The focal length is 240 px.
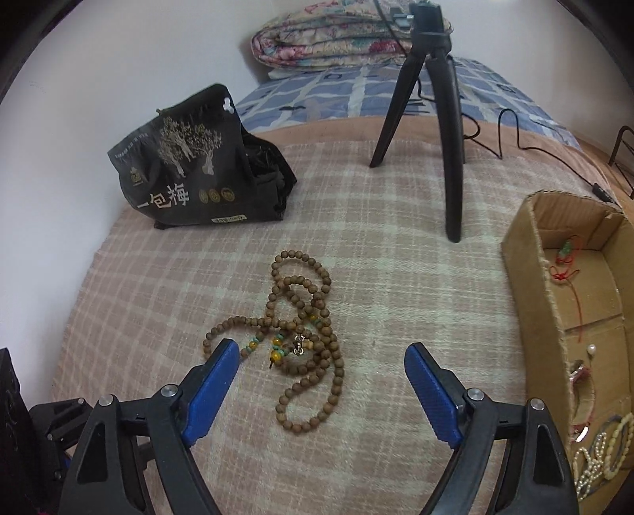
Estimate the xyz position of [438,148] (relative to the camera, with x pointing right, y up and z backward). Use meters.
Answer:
(0.153, 0.163, -0.256)

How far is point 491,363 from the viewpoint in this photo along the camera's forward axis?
0.13m

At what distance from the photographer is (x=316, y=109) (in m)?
0.42

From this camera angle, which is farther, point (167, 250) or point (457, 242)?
point (167, 250)

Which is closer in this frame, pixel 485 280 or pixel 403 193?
pixel 485 280

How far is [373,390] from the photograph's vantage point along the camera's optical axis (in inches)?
5.60

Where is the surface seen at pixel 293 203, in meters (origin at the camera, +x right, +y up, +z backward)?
(-0.028, 0.077, -0.253)

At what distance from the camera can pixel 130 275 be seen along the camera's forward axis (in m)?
0.27

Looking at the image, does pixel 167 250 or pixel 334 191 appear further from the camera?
pixel 167 250

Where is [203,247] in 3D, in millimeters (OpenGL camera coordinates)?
(-131, 31, -254)

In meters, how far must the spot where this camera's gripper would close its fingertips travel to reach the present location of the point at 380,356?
0.05

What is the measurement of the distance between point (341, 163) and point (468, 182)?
0.498 ft

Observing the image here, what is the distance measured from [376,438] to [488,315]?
0.379ft

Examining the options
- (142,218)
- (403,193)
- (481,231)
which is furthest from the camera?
(142,218)

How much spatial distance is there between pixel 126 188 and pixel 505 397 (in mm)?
462

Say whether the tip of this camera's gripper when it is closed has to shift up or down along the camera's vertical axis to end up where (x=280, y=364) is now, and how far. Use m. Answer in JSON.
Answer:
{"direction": "down", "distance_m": 0.027}

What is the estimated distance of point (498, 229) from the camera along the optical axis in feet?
0.59

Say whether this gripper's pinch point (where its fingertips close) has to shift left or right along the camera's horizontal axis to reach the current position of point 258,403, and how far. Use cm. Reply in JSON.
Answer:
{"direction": "left", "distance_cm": 4.4}

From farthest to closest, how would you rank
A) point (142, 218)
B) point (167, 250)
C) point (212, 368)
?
1. point (142, 218)
2. point (167, 250)
3. point (212, 368)

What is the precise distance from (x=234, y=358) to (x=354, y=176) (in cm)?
22.7

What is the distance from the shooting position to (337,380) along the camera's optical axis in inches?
5.84

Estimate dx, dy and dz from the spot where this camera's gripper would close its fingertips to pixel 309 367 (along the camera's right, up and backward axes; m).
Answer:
(-0.008, -0.026, -0.028)

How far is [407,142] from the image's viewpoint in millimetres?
272

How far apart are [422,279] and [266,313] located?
12.3 centimetres

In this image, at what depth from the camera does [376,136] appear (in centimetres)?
29.4

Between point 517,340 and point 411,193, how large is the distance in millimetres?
170

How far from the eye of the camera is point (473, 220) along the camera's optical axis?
0.19 m
